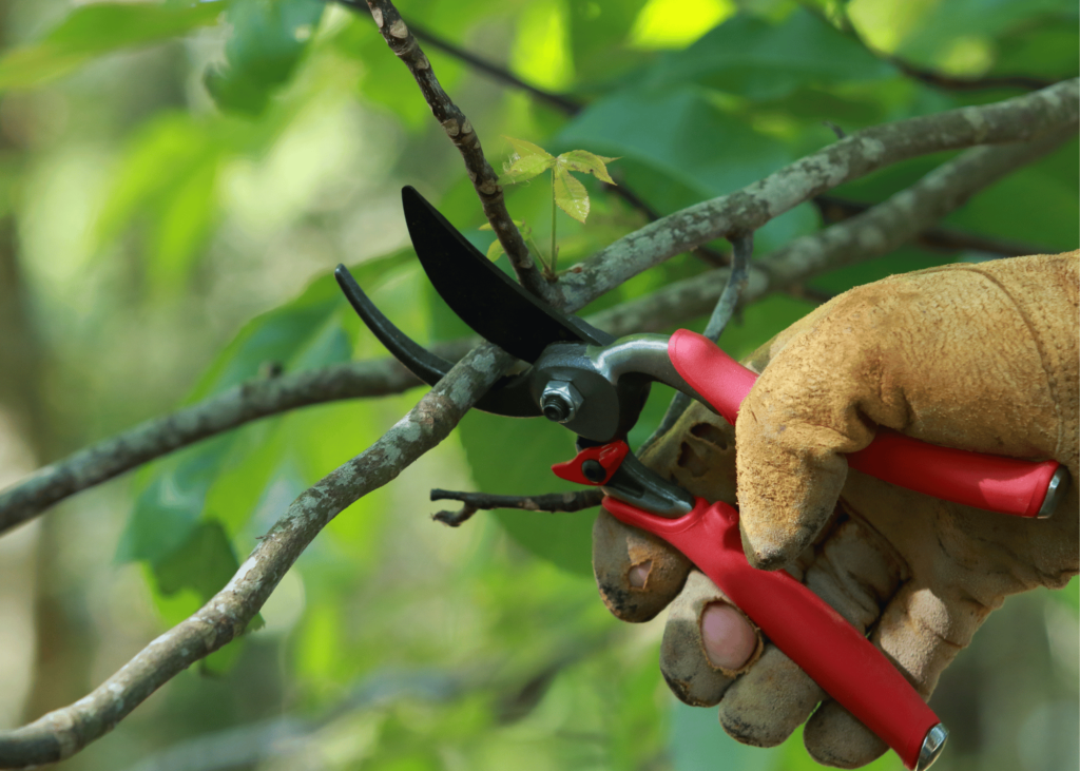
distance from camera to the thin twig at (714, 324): 345 millimeters
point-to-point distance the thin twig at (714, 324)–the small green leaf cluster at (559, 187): 69 millimeters
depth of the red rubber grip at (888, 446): 291 millimeters
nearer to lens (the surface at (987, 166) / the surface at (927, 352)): the surface at (927, 352)
